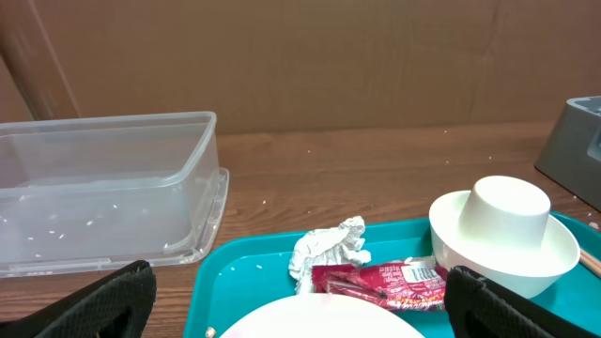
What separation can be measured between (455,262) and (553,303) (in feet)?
0.313

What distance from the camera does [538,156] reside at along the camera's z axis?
46.1 centimetres

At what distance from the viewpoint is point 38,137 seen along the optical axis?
1.405ft

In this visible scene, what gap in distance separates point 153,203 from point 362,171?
11.91 inches

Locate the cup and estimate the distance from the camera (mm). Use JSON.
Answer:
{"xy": [508, 211], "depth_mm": 246}

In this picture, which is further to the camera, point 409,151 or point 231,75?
point 231,75

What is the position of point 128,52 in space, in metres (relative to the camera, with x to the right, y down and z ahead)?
(-0.309, -0.211, 0.540)

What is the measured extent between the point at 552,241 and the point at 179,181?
33.6 cm

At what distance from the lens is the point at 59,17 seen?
509 mm

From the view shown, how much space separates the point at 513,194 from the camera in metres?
0.258

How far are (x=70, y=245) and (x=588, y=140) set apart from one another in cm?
61.9

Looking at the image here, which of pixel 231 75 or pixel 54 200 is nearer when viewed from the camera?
pixel 54 200

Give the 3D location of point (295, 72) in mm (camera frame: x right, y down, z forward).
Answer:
(-11, -180, 563)

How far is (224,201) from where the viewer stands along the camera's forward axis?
0.414 m

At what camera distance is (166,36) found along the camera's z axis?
52.8cm

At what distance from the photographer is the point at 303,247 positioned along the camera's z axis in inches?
11.71

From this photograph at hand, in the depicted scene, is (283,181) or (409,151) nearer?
(283,181)

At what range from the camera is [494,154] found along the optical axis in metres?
0.506
